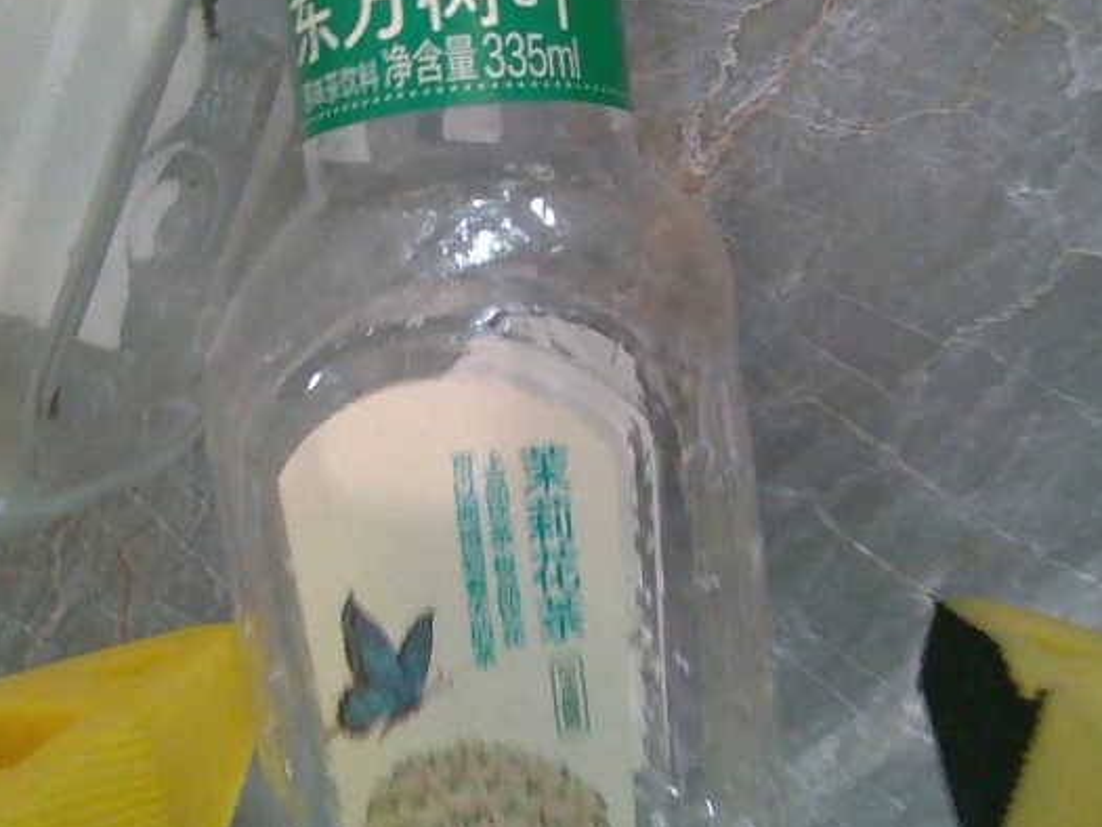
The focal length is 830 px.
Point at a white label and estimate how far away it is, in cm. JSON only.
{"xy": [458, 509], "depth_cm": 7.1}
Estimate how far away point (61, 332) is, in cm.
8.9
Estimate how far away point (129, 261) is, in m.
0.138
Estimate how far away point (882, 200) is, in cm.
12.5
